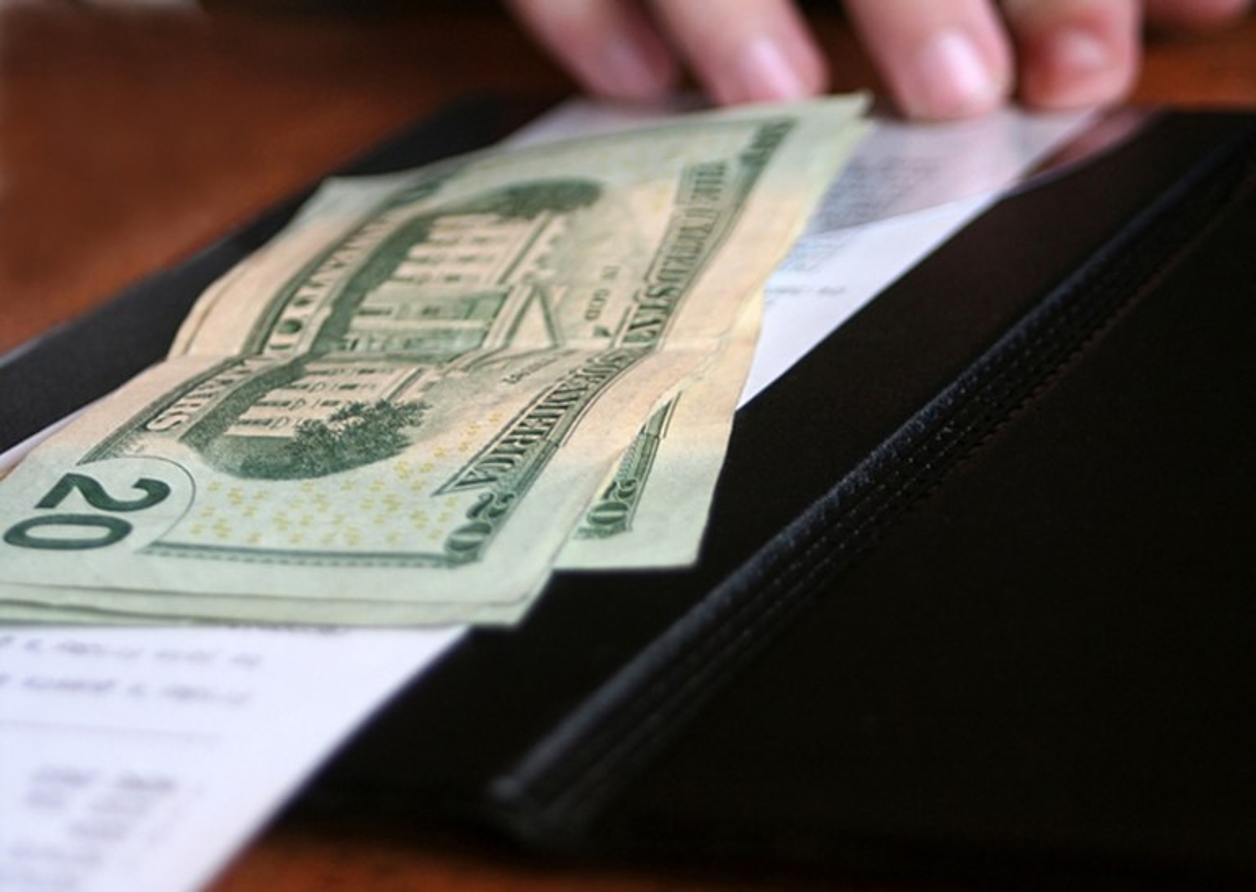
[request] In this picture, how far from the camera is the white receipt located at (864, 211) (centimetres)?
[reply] 32.5 centimeters
